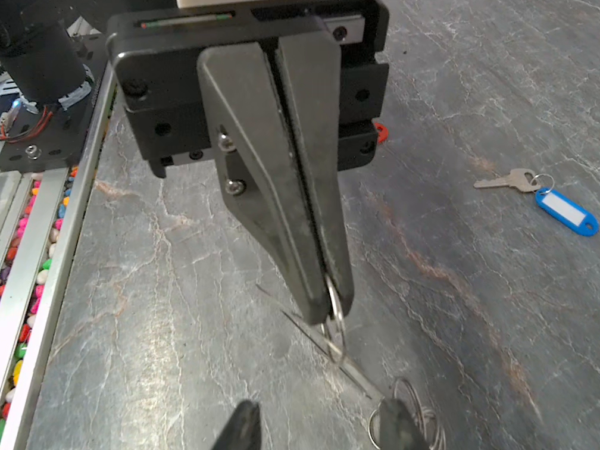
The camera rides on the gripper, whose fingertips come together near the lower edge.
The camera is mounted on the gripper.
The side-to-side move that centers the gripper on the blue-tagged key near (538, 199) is 0.18 m to the right.
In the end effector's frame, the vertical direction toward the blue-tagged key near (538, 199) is down.
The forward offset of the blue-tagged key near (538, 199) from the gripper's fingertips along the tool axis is 0.22 m.
